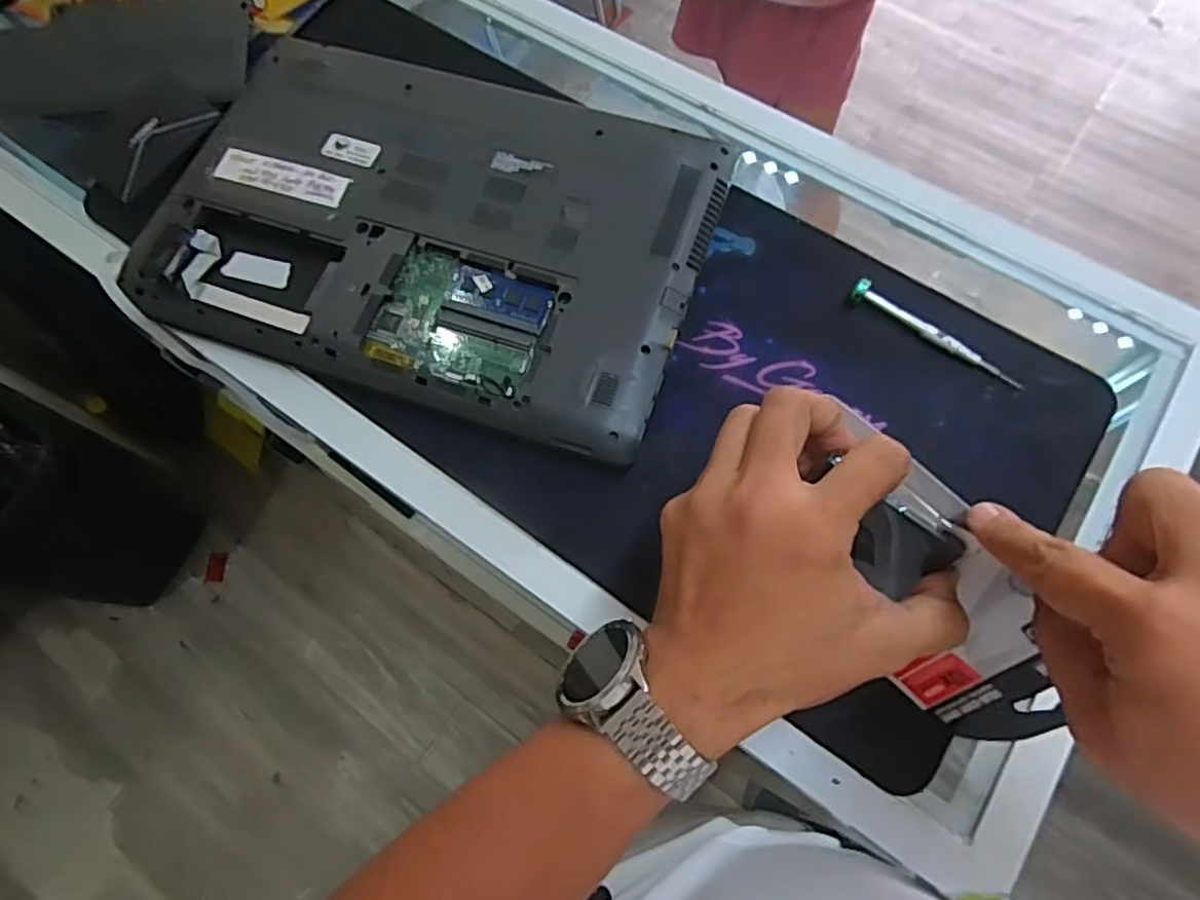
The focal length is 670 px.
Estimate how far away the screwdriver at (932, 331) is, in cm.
44.1
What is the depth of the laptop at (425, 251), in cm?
47.1
